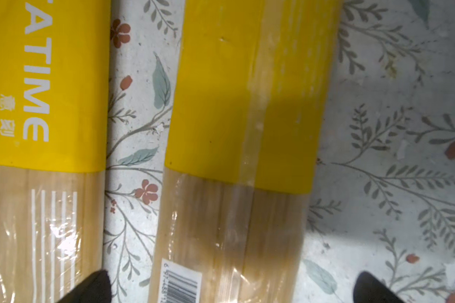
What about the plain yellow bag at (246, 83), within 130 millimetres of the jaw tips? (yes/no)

Yes

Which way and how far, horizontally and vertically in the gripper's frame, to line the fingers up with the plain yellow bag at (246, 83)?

9 millimetres right, 59 millimetres up

